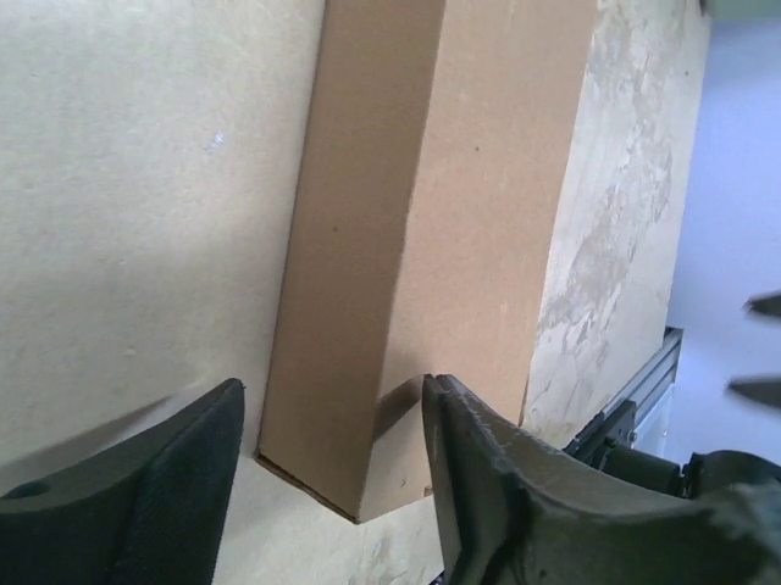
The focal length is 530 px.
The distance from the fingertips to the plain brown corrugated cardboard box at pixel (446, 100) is 8 centimetres.
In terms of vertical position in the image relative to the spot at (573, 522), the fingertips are further up.
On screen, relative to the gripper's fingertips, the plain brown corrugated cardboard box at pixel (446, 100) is higher.
